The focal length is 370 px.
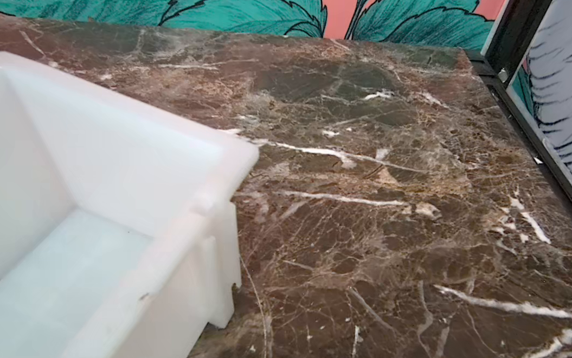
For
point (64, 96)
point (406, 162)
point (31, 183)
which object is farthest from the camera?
point (406, 162)

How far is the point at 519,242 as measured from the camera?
218 millimetres

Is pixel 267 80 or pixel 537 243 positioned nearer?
pixel 537 243

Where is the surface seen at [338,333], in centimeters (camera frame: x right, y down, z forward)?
(2.6, 7.3, 17.3)

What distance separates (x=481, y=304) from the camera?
0.612ft

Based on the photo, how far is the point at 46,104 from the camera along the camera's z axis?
16.8 cm

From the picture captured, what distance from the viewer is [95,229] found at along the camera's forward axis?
0.665ft

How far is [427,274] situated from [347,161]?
0.318 ft

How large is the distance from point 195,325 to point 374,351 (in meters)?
0.086

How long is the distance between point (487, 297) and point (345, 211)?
9.6cm

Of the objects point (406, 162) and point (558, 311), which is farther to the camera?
point (406, 162)

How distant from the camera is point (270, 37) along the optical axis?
15.03 inches

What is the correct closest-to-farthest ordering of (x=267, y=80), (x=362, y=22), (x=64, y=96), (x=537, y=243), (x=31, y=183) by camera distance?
(x=64, y=96), (x=31, y=183), (x=537, y=243), (x=267, y=80), (x=362, y=22)

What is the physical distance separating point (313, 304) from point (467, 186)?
144 mm

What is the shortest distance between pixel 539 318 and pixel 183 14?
40.6 centimetres

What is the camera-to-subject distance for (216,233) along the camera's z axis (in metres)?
0.127

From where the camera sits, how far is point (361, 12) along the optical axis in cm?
42.0

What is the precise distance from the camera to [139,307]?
0.100m

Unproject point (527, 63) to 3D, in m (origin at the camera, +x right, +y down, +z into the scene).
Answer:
(0.275, -0.121, 0.415)

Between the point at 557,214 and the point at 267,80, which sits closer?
the point at 557,214

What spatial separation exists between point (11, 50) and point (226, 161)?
28.9cm

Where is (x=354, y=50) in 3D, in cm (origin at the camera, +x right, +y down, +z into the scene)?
(6.8, -11.3, 37.4)

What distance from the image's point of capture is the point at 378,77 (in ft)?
1.128
